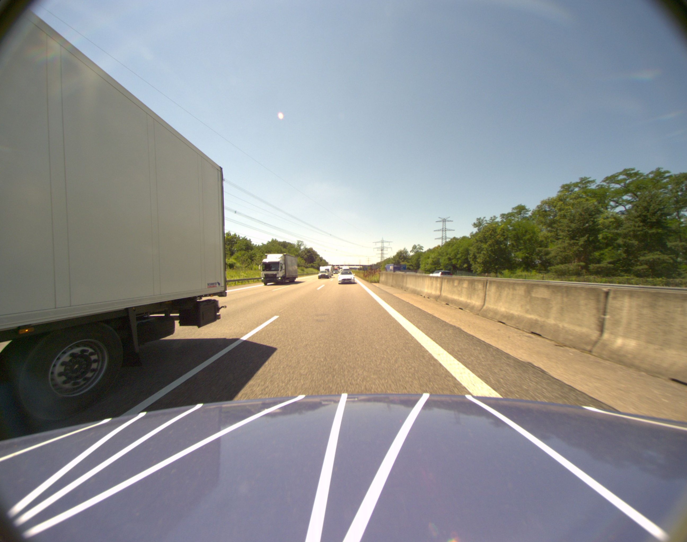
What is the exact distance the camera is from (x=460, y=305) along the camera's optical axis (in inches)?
357

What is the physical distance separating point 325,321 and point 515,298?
5.37 m

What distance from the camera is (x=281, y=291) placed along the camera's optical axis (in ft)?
63.9

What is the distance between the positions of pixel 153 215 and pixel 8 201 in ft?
5.24

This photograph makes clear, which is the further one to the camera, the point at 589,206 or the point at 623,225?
the point at 623,225

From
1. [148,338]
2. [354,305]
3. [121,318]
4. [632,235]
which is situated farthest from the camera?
[632,235]

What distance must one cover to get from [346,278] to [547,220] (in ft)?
213

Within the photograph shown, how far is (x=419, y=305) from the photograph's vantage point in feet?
34.6

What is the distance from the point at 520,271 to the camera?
208ft

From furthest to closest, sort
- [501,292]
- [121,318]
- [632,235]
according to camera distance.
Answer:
[632,235]
[501,292]
[121,318]

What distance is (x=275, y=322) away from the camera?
8259 mm

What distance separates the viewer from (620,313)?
12.6 feet

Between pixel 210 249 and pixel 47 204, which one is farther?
pixel 210 249

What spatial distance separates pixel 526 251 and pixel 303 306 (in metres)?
78.5

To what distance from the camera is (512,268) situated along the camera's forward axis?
5504 centimetres

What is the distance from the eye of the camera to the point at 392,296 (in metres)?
14.1

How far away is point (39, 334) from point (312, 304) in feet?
31.8

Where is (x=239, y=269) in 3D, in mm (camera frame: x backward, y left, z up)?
(-42719, 18568, 716)

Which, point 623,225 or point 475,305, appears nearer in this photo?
point 475,305

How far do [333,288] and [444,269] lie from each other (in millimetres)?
63569

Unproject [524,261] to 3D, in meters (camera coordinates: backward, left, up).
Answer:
(-66.76, -49.69, 3.39)

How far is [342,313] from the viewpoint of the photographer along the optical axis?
9138 millimetres

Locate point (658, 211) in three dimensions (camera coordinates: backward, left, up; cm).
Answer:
(-3813, -4952, 989)
